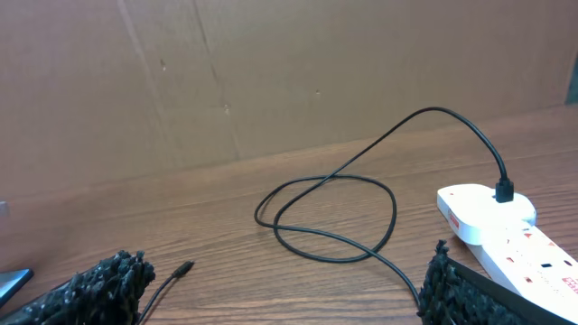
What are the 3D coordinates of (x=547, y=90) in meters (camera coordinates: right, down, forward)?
(0.511, -0.138, 0.568)

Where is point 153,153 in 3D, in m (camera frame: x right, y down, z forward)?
(-0.304, -0.019, 0.667)

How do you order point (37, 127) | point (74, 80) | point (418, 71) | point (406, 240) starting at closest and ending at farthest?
point (406, 240), point (418, 71), point (74, 80), point (37, 127)

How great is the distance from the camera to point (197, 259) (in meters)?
0.387

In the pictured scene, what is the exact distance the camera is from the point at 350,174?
19.74 inches

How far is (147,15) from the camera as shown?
548 millimetres

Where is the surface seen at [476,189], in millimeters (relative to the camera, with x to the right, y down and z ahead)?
(230, 34, 351)

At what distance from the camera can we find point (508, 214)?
0.891ft

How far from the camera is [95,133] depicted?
0.654 metres

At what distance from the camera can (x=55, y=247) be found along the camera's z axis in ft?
1.601

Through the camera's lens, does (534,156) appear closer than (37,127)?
Yes

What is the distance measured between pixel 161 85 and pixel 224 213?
1.033 ft

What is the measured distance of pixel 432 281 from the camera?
92 mm

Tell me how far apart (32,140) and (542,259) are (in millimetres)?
919

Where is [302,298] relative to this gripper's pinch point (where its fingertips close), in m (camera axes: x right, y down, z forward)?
(0.017, 0.106, 0.205)

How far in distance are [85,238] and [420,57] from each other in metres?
0.684

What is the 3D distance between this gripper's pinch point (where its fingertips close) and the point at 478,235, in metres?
0.260

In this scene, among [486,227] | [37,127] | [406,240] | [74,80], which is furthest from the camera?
[37,127]

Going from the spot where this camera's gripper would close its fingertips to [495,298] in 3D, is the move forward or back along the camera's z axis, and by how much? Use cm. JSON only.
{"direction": "back", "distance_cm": 3.0}

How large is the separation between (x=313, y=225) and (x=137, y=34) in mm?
492

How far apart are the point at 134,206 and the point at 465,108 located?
68.5cm

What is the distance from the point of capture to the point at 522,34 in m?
0.528

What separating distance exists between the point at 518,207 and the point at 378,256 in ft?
0.457

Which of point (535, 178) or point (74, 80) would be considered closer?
point (535, 178)

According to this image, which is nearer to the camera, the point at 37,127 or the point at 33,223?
the point at 33,223

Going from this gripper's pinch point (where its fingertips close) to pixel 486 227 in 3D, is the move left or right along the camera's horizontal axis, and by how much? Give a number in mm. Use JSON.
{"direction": "right", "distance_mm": 188}

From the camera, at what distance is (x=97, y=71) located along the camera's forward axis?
1.954 feet
